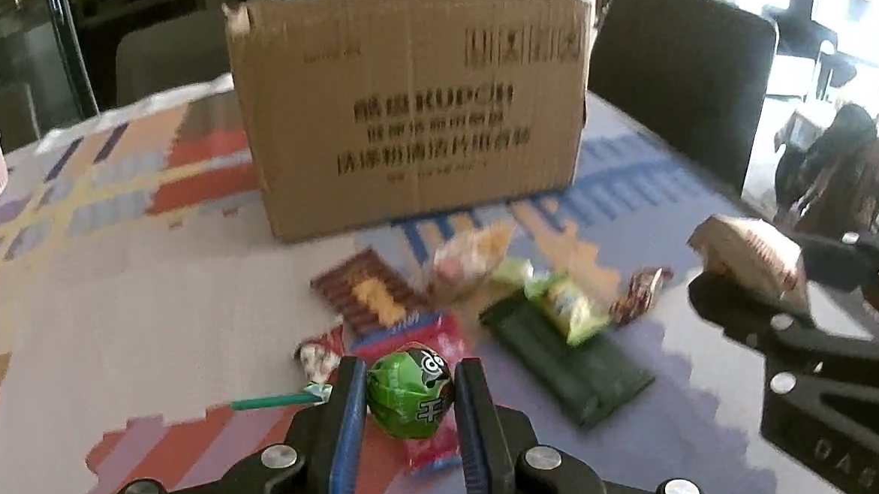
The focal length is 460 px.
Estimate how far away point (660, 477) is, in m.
0.17
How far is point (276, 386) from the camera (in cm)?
22.8
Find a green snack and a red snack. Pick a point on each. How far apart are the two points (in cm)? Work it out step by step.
Green snack: pixel (408, 386), depth ≈ 11.2 cm
Red snack: pixel (362, 287), depth ≈ 26.7 cm
Offset across the image ≈ 3.0 cm
Depth offset = 26.7 − 11.2 = 15.5 cm
Distance = √(offset across the image² + depth offset²) = √(3.0² + 15.5²) = 15.8 cm
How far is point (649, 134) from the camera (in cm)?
42.1
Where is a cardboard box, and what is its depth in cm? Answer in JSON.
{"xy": [396, 101], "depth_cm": 26.7}
